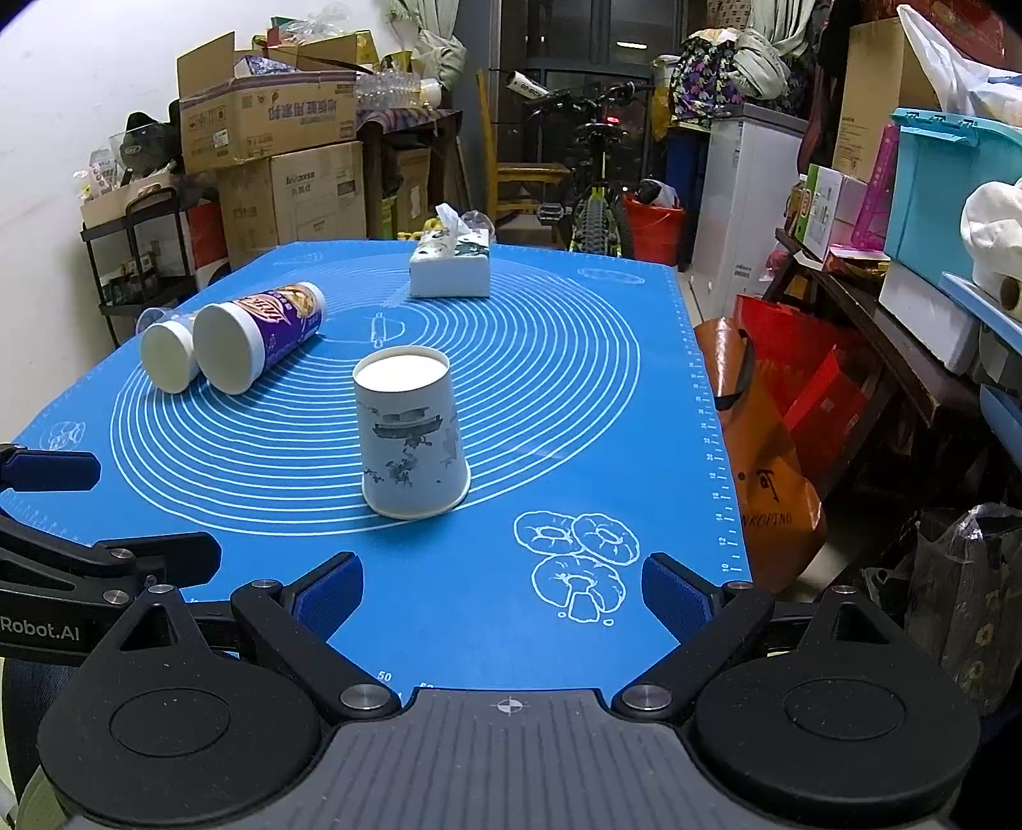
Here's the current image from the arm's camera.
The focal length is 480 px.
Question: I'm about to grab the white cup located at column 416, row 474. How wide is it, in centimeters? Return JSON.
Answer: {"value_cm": 5.3}

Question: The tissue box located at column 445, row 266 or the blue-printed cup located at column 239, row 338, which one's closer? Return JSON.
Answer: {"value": "blue-printed cup"}

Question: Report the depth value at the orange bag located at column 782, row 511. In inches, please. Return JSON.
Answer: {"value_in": 24.9}

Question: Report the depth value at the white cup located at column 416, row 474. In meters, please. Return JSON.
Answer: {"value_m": 0.252}

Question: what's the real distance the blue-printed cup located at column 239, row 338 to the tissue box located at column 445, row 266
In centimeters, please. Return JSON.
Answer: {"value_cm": 25.1}

